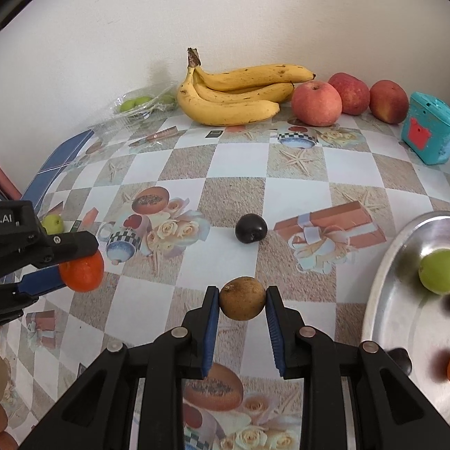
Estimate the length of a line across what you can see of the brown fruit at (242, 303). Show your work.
True size: about 2.5 cm
Opposite edges: (242, 276), (242, 321)
Apparent size = 321 - 276 = 45 px
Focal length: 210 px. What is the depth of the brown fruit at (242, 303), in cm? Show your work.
Distance = focal length * true size / apparent size = 210 * 2.5 / 45 = 11.7 cm
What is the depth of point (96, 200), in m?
0.254
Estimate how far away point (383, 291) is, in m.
0.120
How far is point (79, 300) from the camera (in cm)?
18.0
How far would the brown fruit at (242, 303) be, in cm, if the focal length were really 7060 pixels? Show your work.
Distance = focal length * true size / apparent size = 7060 * 2.5 / 45 = 392.2 cm
